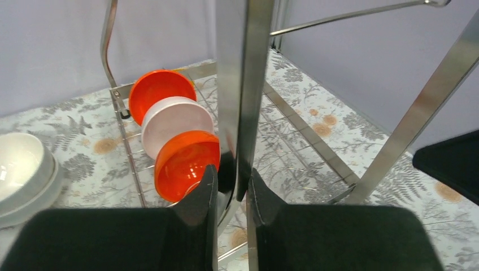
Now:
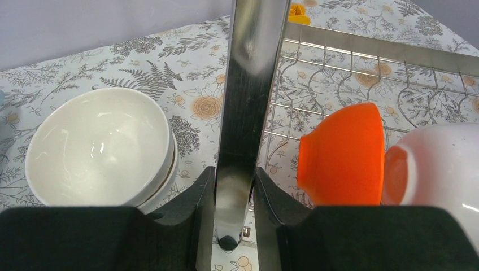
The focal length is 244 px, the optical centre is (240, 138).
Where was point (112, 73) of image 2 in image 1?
[38, 126]
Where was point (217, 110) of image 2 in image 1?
[113, 147]
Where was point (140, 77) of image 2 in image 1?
[59, 128]
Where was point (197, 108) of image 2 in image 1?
[98, 147]
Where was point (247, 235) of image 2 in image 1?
hidden
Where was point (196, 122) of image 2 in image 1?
[95, 156]
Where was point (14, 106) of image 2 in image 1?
out of view
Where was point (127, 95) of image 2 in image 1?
[19, 137]
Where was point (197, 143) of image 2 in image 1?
[92, 171]
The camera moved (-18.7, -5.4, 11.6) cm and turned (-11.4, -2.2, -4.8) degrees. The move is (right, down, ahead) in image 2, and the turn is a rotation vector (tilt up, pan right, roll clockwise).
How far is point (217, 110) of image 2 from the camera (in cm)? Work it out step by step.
Match in image 1: (113, 147)
Lens distortion: small
Without the rotation = (113, 147) rotated by (11.4, 2.2, 4.8) degrees = (124, 88)
Disparity in x = 124 - 217 = -93 px
Pixels from centre = 124 - 240 = -116 px
Depth = (focal length * move right - pixels from centre * move ahead) / disparity = (244 * (-18.7) - (-116) * 11.6) / (-93) = (-4562.8 - (-1345.6)) / (-93) = -3217.2 / (-93) = 34.6 cm
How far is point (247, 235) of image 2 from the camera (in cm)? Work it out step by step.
Match in image 1: hidden, so can't triangulate
Estimated depth ≈ 26.1 cm
